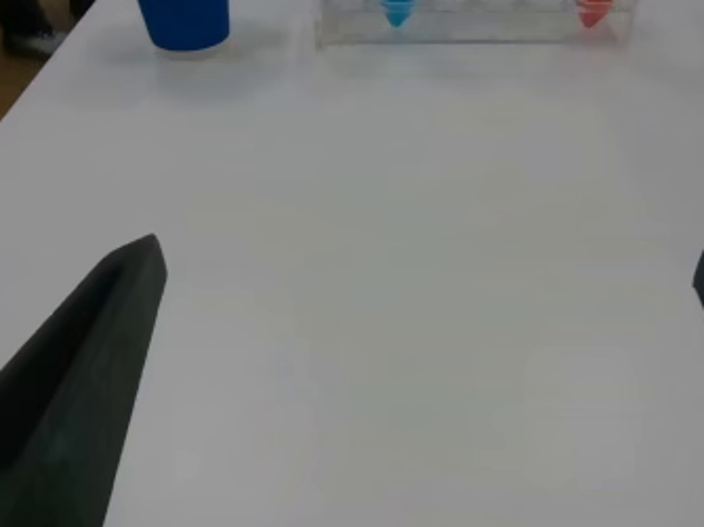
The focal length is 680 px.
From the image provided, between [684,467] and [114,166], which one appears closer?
[684,467]

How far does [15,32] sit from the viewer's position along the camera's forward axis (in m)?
2.161

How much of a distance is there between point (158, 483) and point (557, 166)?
10.91 inches

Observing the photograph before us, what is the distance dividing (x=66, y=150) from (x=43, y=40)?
6.714 ft

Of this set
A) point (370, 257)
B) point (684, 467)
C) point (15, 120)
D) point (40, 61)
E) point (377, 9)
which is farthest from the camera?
point (40, 61)

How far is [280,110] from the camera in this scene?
17.72 inches

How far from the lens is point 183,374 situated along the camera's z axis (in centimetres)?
28.7

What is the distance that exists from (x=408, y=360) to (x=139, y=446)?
113 mm

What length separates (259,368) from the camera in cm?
28.9

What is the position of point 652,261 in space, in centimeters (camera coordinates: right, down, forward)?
(15.0, -0.1, 33.2)

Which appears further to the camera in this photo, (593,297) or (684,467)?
(593,297)

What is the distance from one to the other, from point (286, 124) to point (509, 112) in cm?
14.5

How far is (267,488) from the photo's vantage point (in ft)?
0.808

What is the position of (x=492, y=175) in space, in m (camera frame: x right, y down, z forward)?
(0.081, -0.051, 0.391)

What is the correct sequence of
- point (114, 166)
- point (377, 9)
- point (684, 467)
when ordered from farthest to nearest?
point (377, 9) → point (114, 166) → point (684, 467)

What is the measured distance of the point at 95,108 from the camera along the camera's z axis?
0.459 m

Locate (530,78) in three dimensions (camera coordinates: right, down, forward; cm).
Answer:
(12.6, -13.0, 47.7)

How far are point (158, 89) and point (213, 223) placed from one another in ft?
0.528

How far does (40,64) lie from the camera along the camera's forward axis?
2.155 meters

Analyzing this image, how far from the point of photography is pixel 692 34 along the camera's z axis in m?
0.532

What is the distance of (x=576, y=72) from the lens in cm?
48.5

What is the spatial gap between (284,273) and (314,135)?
0.127m

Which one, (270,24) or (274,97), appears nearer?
(274,97)
